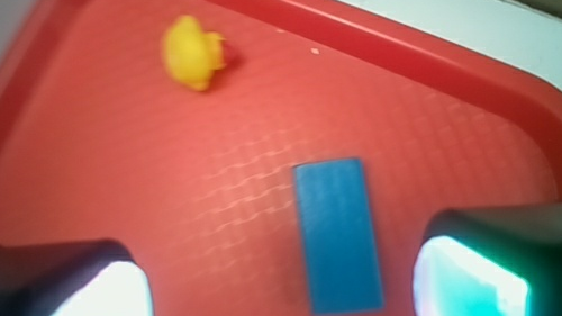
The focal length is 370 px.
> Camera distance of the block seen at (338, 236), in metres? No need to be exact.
Estimated at 0.15 metres.
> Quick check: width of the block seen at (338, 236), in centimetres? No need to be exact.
I'd put it at 3 centimetres.
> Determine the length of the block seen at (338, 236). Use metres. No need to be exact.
It comes to about 0.06 metres.
